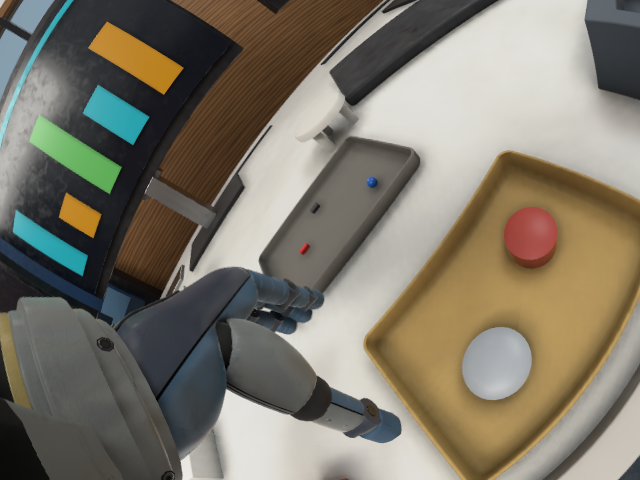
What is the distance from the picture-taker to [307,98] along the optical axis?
0.687 m

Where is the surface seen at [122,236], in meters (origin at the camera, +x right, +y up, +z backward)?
(-0.598, 0.011, -0.634)

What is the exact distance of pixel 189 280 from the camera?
2.336ft

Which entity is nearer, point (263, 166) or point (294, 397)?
point (294, 397)

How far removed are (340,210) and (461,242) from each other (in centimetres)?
15.7

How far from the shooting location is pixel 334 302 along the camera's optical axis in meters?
0.244

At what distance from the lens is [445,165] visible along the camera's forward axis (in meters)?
0.216

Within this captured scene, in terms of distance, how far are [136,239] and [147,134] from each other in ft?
3.616

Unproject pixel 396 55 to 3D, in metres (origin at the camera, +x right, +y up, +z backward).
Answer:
(0.129, 0.310, -0.350)

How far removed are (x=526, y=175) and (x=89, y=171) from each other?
2.883 ft

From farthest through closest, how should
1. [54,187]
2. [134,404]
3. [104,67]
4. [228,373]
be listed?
[54,187] > [104,67] > [228,373] > [134,404]

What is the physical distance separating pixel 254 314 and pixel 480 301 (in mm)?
145

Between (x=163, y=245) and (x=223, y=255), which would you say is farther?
(x=163, y=245)

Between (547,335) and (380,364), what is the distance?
0.108 metres

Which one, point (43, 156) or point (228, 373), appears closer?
point (228, 373)

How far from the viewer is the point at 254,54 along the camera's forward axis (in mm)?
1186

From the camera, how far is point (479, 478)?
7.7 centimetres

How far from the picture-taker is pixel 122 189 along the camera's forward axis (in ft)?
1.889

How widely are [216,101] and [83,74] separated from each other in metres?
0.910

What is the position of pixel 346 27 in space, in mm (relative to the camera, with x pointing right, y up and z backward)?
(169, 1357, -1277)

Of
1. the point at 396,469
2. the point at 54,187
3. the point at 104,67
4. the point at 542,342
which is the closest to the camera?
the point at 542,342

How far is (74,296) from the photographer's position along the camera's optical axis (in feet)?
3.743

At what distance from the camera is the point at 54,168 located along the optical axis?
44.8 centimetres
